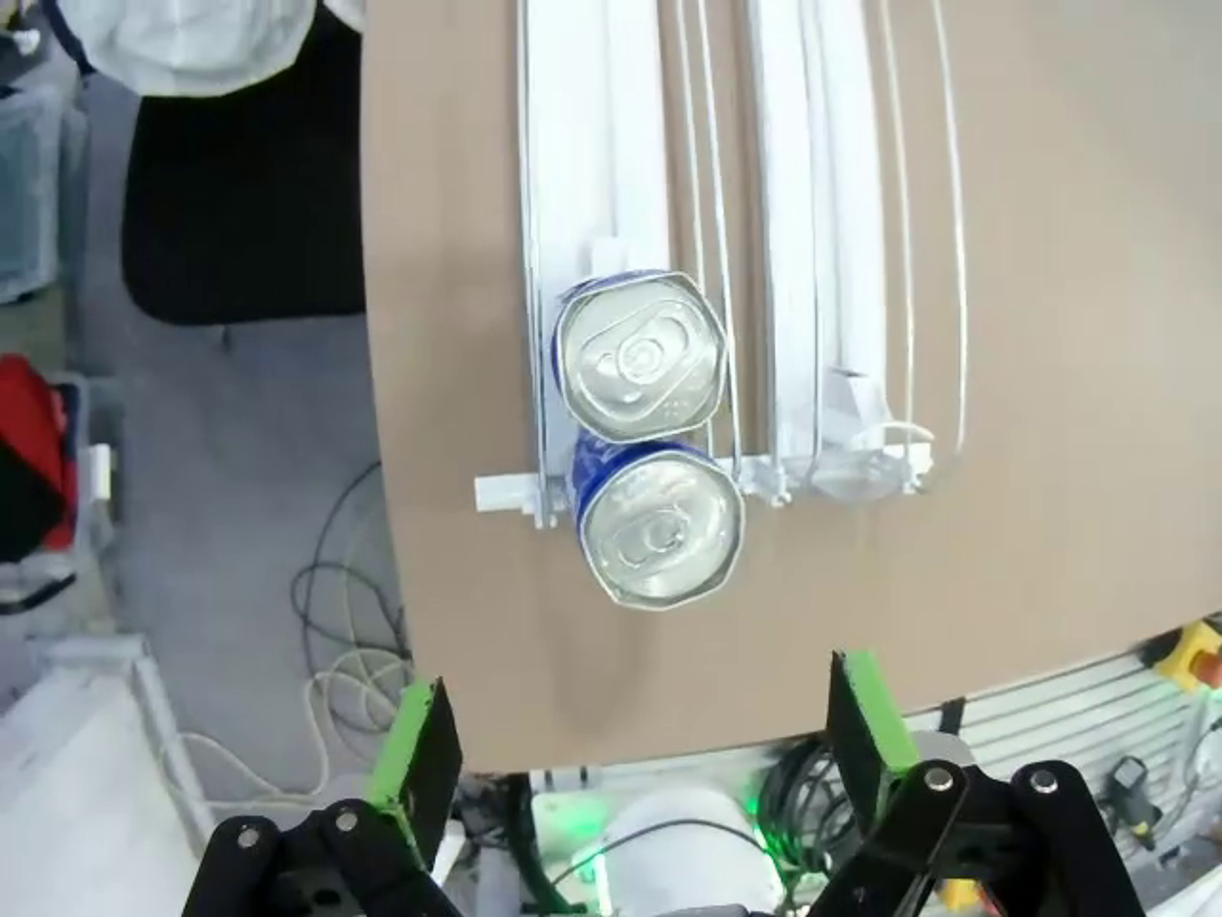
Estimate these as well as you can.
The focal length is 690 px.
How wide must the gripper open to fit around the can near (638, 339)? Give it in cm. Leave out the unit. 5.1
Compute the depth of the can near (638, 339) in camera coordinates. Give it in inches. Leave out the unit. 7.6
